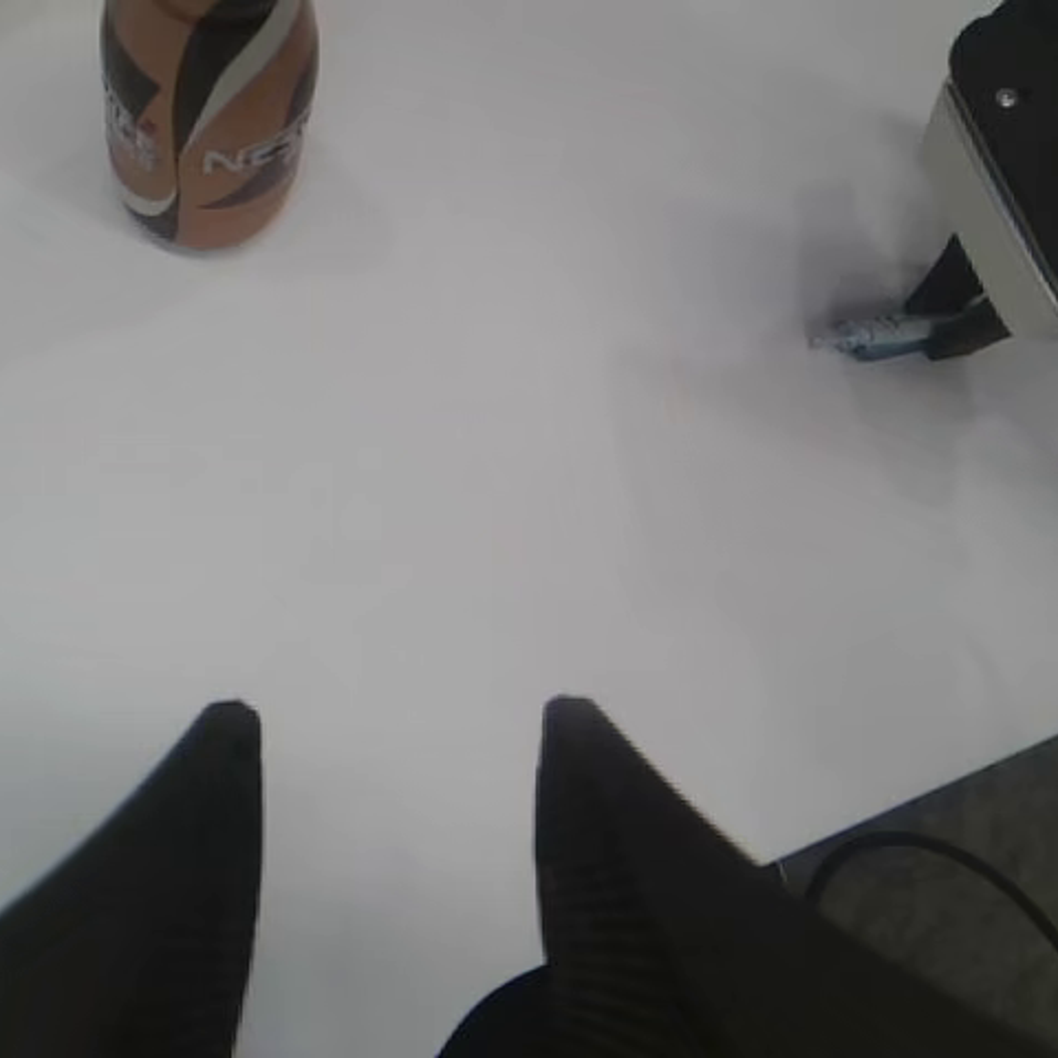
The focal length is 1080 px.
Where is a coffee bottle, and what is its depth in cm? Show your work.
Position in the image: (208, 113)
Endpoints: (104, 126), (305, 126)
Size in the image = 305 - 104 = 201 px
Physical size ~ 5.5 cm
Distance = focal length * physical size / size in the image = 1080 * 5.5 / 201 = 29.6 cm
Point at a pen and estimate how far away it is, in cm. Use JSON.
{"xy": [876, 333], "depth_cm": 38.5}
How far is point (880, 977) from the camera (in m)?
0.07
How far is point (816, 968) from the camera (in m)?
0.07
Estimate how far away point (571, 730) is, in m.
0.11
